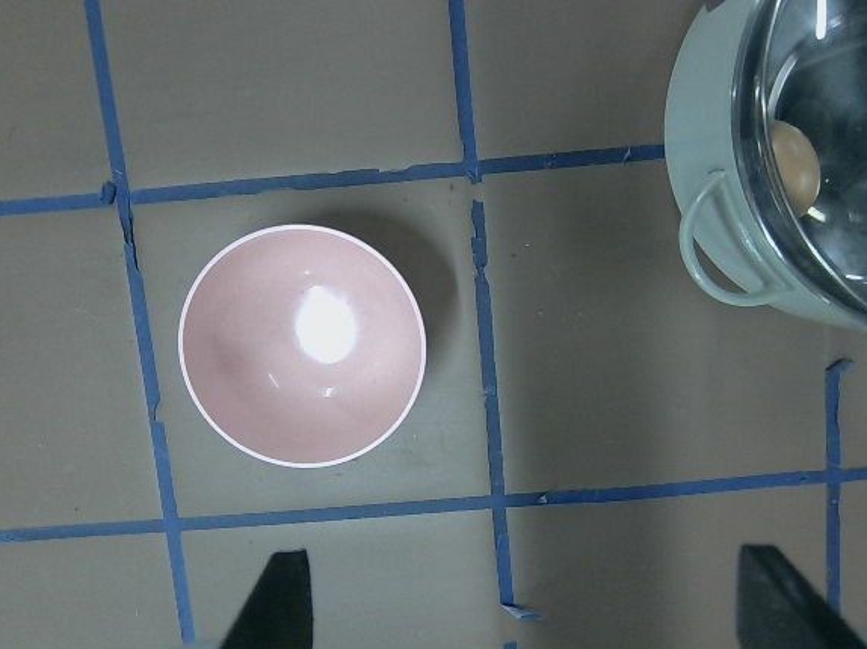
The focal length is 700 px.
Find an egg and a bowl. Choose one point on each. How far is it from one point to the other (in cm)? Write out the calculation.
Egg: pixel (798, 162), depth: about 38.5 cm
Bowl: pixel (304, 343), depth: about 48.3 cm
Difference across the image: about 31.2 cm
Depth difference = 48.3 - 38.5 = 9.8 cm
Straight-line distance = sqrt(difference across the image^2 + depth difference^2) = sqrt(31.2^2 + 9.8^2) = 32.7 cm
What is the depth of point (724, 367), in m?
0.49
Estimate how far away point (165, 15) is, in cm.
45.8
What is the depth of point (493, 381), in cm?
49.3
